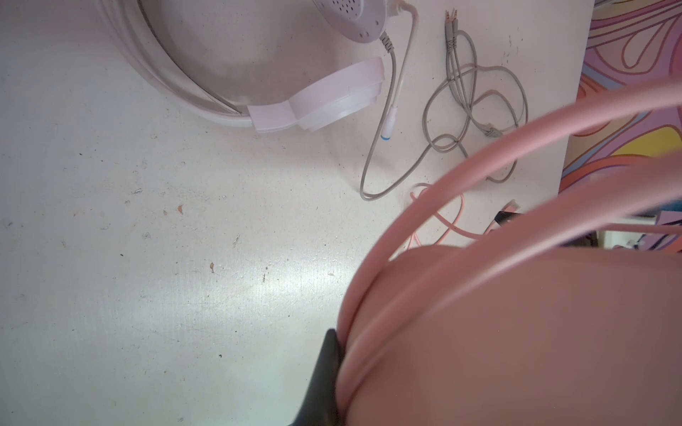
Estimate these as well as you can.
the spot at <299, 175> depth value: 27.9 cm
camera depth of the spot at <237, 230>: 25.7 cm
viewer distance to the spot at <582, 149>: 60.6 cm
the spot at <336, 306> camera depth: 33.7 cm
the spot at <92, 112> camera distance: 19.0 cm
the spot at <221, 134> distance from lens: 23.5 cm
distance camera to the spot at <482, 27>: 37.9 cm
